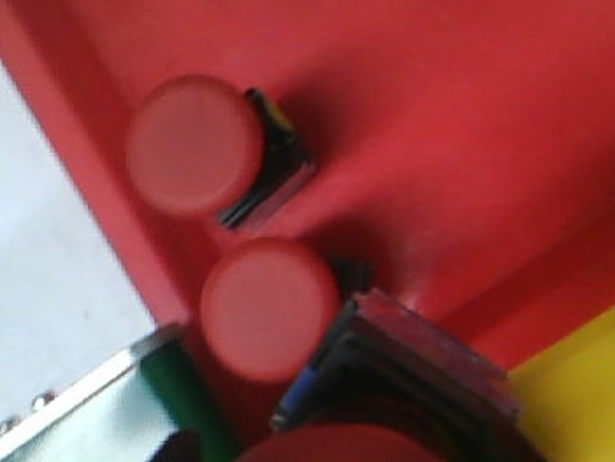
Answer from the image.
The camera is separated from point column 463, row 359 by 0.130 m.
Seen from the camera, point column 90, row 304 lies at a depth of 0.326 m.
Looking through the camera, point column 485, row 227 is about 0.294 m away.
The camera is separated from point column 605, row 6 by 0.291 m.
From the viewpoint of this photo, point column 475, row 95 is 0.298 m away.
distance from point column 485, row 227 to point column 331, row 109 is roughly 0.069 m
